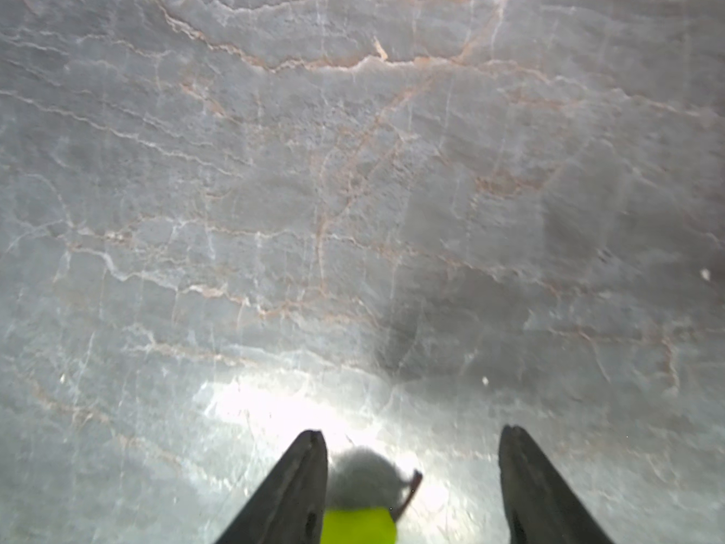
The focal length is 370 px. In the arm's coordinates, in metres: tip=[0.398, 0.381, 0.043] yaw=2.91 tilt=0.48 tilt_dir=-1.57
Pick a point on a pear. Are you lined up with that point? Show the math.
Pear: at (358, 534)
Going straight down, the gripper lands at: (417, 399)
Offset right in the picture ≈ -0.018 m
Offset up in the picture ≈ -0.040 m
Picture right, in the arm's axes = (cos(yaw), sin(yaw)) = (cos(2.91), sin(2.91)) = (-0.973, 0.230)
Picture up, in the arm's axes = (-sin(yaw), cos(yaw)) = (-0.230, -0.973)
Move = offset right × picture right + offset up × picture up = -0.018 × (-0.973, 0.230) + (-0.040) × (-0.230, -0.973) = (0.027, 0.035) m
Target = tip + move = (0.398, 0.381) + (0.027, 0.035) = (0.425, 0.416) m
Length of the move = √(0.027² + 0.035²) = 0.044 m
Lined up (within 0.02 m)? 0.044 ≥ 0.02, so no
